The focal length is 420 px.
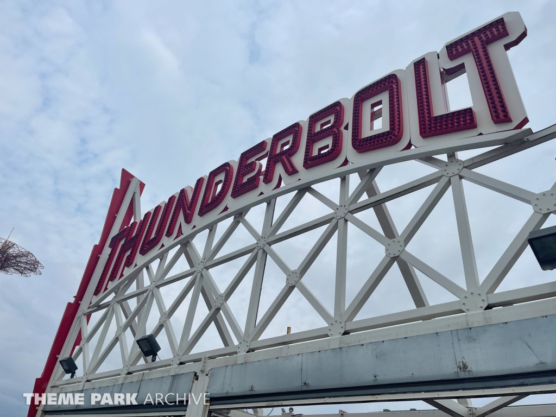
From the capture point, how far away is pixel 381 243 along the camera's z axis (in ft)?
24.0

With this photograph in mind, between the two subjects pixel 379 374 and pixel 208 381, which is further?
pixel 208 381

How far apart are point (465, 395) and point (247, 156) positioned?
8.50 meters

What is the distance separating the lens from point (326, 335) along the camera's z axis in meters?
7.10

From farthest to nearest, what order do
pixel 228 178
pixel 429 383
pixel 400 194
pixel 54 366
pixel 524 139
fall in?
1. pixel 54 366
2. pixel 228 178
3. pixel 400 194
4. pixel 524 139
5. pixel 429 383

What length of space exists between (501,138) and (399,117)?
7.14ft

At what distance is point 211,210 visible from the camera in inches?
472

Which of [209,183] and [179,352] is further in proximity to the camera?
[209,183]

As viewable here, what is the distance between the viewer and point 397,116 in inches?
326

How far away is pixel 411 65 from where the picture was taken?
345 inches

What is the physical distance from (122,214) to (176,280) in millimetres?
7315

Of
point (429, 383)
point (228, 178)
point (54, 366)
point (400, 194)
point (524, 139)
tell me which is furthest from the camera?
point (54, 366)

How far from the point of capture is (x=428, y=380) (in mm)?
5207

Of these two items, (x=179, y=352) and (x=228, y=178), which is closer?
(x=179, y=352)

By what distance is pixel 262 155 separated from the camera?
38.0ft

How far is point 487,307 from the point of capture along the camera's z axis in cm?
554

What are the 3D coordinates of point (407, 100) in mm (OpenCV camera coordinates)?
(2618, -2190, 8453)

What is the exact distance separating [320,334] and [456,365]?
2.53m

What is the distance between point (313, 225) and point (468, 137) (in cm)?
349

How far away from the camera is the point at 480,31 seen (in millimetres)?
7734

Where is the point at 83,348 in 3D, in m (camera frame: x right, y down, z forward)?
(-6.50, 4.69, 13.97)

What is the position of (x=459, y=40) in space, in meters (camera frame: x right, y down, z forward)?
(3.49, -3.23, 8.05)

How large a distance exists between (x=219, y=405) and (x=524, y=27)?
8.64 meters
